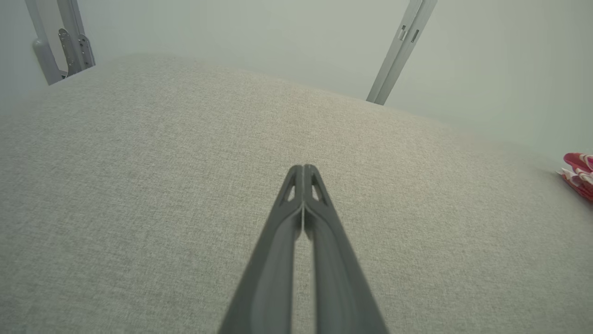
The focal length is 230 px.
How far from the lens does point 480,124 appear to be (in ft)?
2.623

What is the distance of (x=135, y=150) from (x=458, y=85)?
0.882m

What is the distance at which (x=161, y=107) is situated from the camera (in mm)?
271

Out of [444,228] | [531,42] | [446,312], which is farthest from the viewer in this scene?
[531,42]

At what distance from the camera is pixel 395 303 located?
0.171 metres

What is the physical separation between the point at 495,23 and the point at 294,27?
1.823 ft

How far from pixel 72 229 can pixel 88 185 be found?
1.54 inches

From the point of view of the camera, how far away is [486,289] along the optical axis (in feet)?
0.635

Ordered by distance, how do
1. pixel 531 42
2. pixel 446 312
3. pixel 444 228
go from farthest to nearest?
pixel 531 42
pixel 444 228
pixel 446 312

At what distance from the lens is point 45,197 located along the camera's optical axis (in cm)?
16.3

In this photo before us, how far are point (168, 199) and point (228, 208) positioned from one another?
4.9 cm

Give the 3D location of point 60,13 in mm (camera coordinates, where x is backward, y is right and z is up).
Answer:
(-596, -666, 413)

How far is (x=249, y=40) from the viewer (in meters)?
0.674

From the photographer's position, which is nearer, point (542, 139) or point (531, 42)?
point (531, 42)

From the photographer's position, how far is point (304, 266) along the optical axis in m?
0.174

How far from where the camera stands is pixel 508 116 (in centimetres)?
77.0

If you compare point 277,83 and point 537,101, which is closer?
point 277,83

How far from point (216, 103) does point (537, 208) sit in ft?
1.558

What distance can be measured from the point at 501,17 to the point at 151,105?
86.2 cm

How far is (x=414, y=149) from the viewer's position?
341 mm

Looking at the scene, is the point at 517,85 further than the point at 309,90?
Yes

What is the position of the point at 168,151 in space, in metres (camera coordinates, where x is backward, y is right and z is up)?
(-0.221, -0.125, 0.007)

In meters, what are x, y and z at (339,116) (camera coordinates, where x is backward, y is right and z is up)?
(-0.365, 0.070, 0.068)
